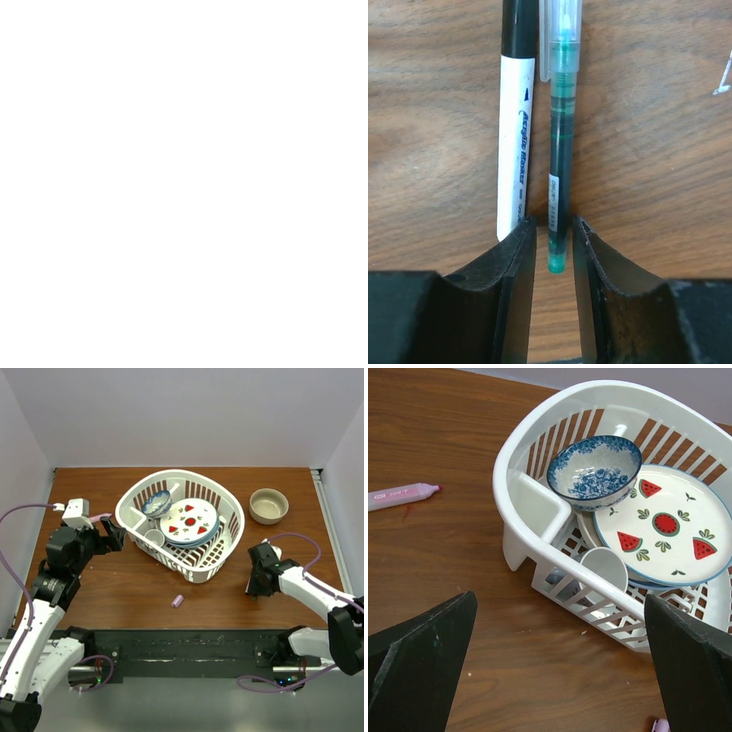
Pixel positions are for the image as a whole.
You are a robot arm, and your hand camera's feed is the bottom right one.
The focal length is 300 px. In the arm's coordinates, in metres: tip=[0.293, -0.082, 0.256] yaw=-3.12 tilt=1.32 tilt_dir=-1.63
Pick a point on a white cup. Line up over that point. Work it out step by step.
White cup: at (604, 567)
Spot straight below the gripper: (504, 659)
Gap right in the image ≈ 0.097 m
Gap up in the image ≈ 0.096 m
Image right, in the arm's axes = (cos(yaw), sin(yaw)) = (cos(-3.12), sin(-3.12)) = (-1.000, -0.022)
Image up, in the arm's axes = (-sin(yaw), cos(yaw)) = (0.022, -1.000)
Move = gap right * image right + gap up * image up = 0.097 * (-1.000, -0.022) + 0.096 * (0.022, -1.000) = (-0.095, -0.098) m
New position = tip + move = (0.293, -0.082) + (-0.095, -0.098) = (0.198, -0.180) m
Distance to move = sqrt((-0.095)^2 + (-0.098)^2) = 0.136 m
Lined up before moving (within 0.02 m)? 0.136 >= 0.02, so no
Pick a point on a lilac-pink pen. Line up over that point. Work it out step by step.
Lilac-pink pen: at (396, 497)
Spot straight below the gripper: (504, 659)
Gap right in the image ≈ -0.158 m
Gap up in the image ≈ 0.188 m
Image right, in the arm's axes = (cos(yaw), sin(yaw)) = (cos(-3.12), sin(-3.12)) = (-1.000, -0.022)
Image up, in the arm's axes = (-sin(yaw), cos(yaw)) = (0.022, -1.000)
Move = gap right * image right + gap up * image up = -0.158 * (-1.000, -0.022) + 0.188 * (0.022, -1.000) = (0.162, -0.185) m
New position = tip + move = (0.293, -0.082) + (0.162, -0.185) = (0.455, -0.267) m
Distance to move = sqrt(0.162^2 + (-0.185)^2) = 0.246 m
Lined up before moving (within 0.02 m)? 0.246 >= 0.02, so no
